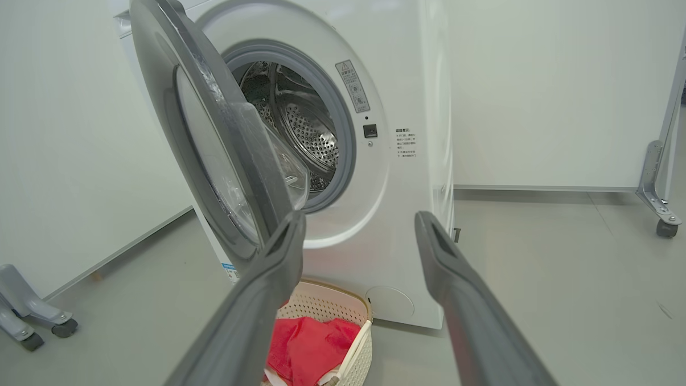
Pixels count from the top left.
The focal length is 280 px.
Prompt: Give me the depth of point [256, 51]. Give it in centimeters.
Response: 50.4 centimeters

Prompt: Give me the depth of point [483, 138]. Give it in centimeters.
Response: 100.9 centimeters

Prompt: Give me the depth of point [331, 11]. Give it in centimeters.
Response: 41.2 centimeters

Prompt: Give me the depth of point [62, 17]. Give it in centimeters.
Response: 92.6 centimeters

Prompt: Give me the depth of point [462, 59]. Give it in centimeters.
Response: 93.8 centimeters

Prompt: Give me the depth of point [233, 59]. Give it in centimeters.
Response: 52.5 centimeters

